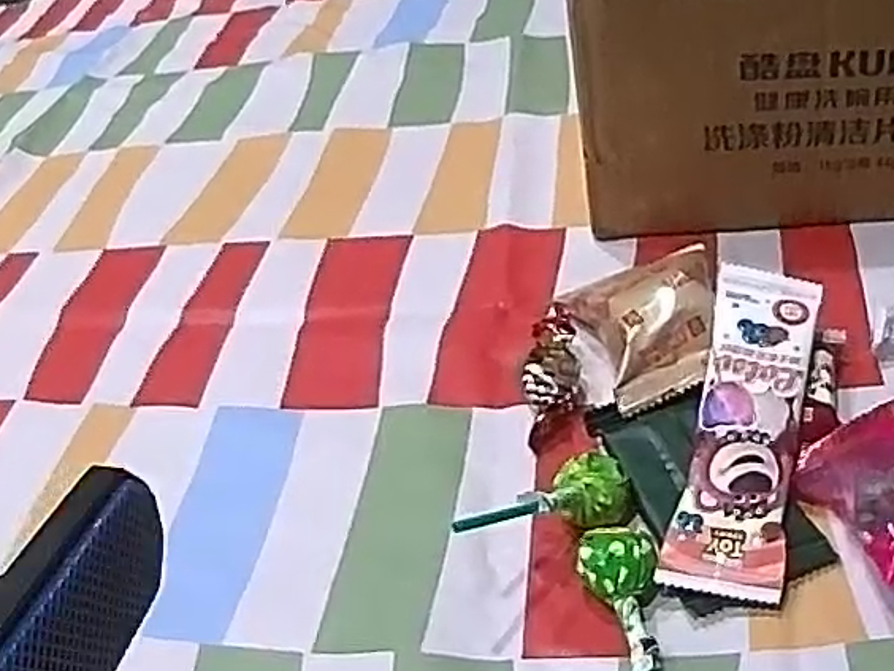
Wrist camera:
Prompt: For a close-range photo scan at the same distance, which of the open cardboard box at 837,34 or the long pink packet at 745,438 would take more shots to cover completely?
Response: the open cardboard box

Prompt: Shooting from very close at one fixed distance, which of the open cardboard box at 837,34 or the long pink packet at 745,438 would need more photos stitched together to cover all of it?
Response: the open cardboard box

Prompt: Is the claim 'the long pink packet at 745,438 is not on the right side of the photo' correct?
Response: no

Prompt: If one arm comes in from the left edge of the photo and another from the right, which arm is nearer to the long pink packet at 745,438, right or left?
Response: right

